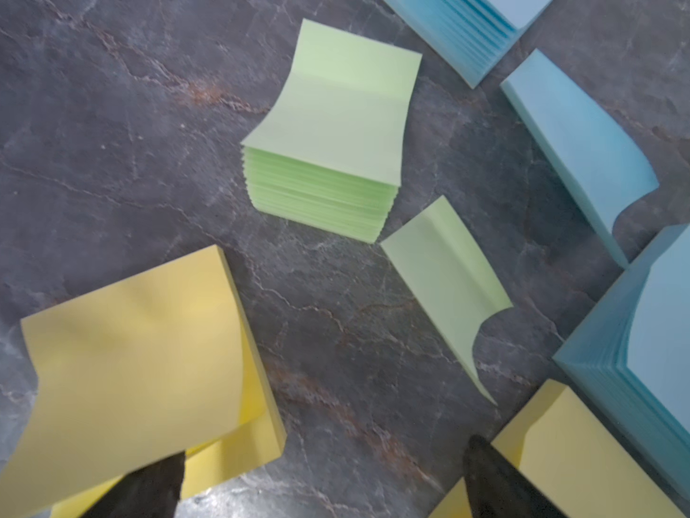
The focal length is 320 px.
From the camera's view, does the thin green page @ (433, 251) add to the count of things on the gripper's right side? yes
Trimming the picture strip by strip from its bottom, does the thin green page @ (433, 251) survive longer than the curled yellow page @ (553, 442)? yes
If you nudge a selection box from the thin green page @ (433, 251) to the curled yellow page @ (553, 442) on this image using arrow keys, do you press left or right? right
